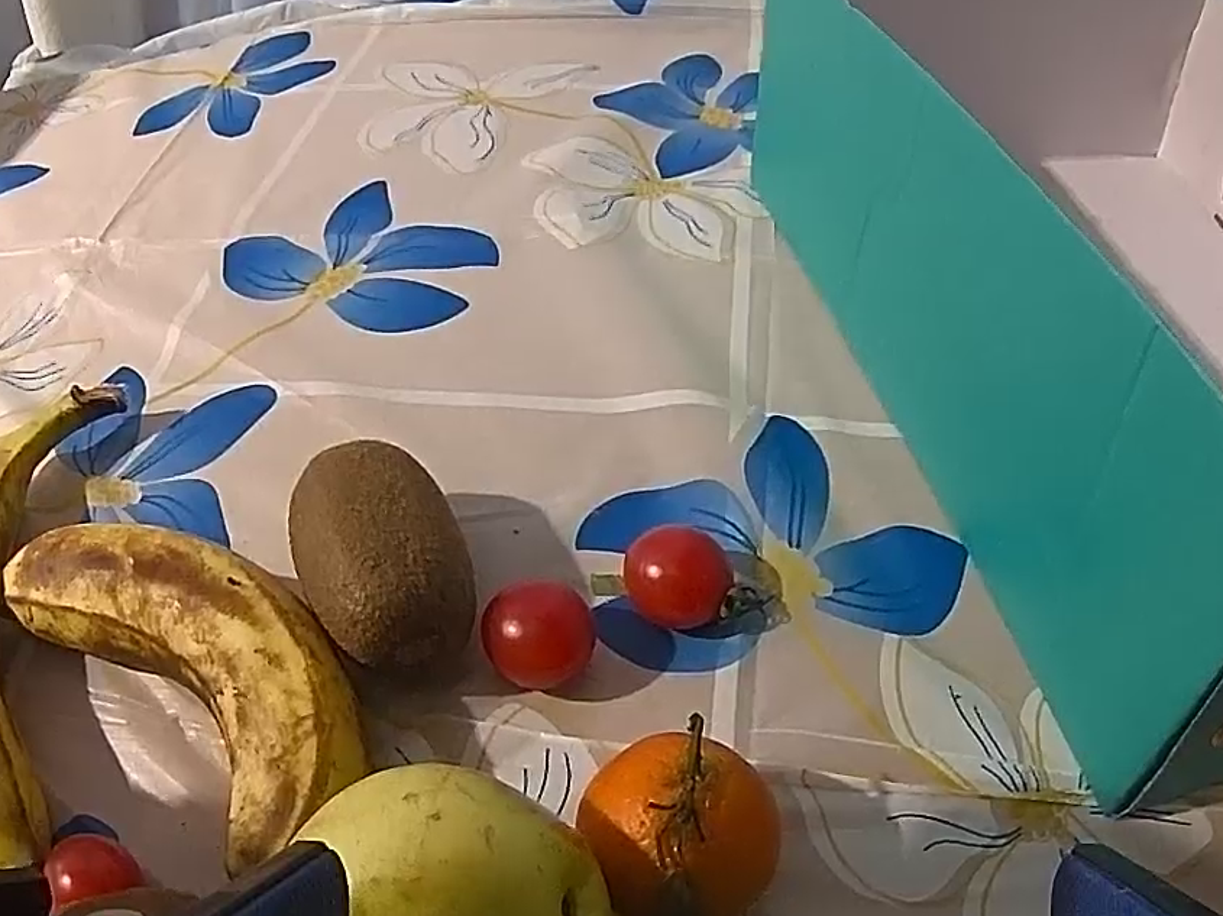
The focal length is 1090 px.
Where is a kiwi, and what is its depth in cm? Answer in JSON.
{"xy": [381, 547], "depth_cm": 24.7}
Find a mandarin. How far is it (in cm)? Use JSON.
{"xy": [680, 829], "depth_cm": 20.6}
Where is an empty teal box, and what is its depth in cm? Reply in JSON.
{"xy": [1003, 316], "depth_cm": 24.7}
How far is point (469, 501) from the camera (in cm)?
30.4
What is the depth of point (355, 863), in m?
0.18
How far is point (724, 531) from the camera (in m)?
0.30
